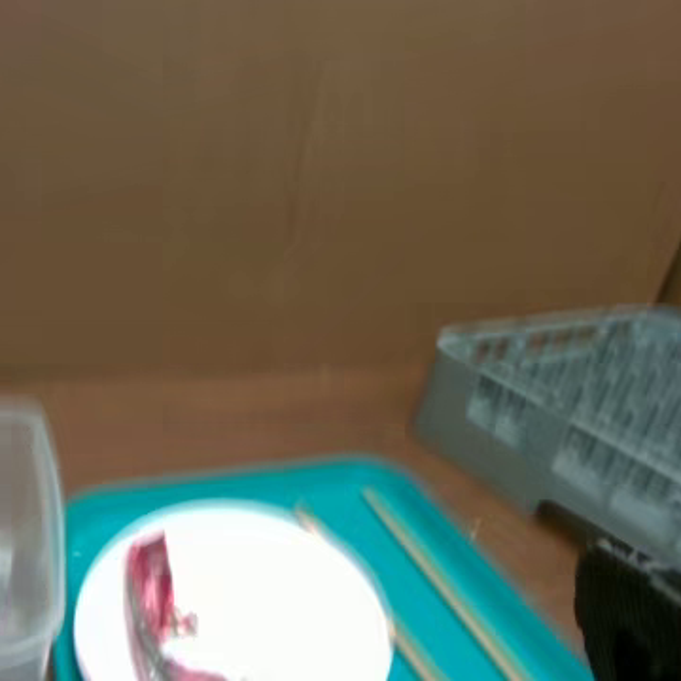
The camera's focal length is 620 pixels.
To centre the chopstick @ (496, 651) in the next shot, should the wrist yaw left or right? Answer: right
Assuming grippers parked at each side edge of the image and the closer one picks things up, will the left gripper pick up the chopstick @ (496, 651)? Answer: no
